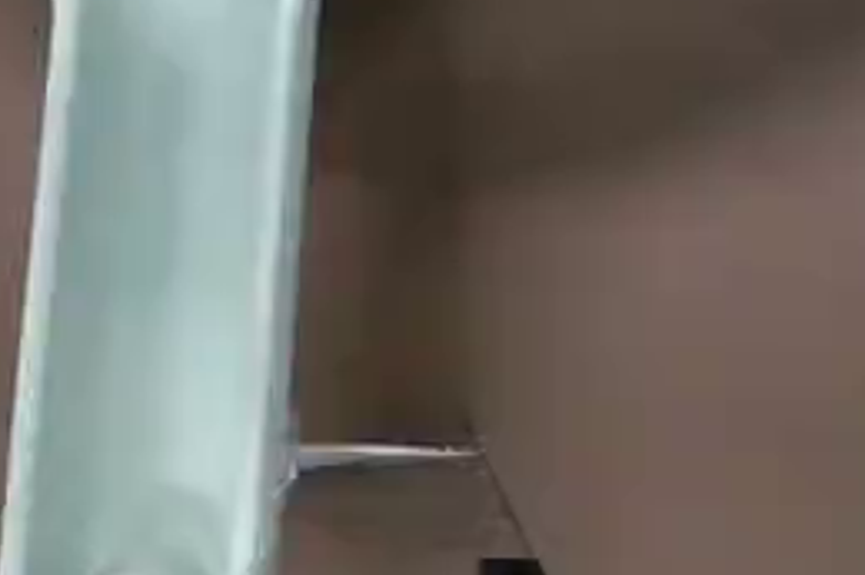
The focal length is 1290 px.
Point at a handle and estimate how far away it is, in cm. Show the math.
Pixel: (161, 297)
Opposite edges: (18, 390), (287, 407)
Size in pixels = √((287 - 18)² + (407 - 390)²) = 270 px
Real size ≈ 2.9 cm
Depth = focal length × real size / size in pixels = 1290 × 2.9 / 270 = 13.9 cm
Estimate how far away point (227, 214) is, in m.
0.141
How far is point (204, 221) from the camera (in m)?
0.141
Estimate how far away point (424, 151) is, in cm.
20.9
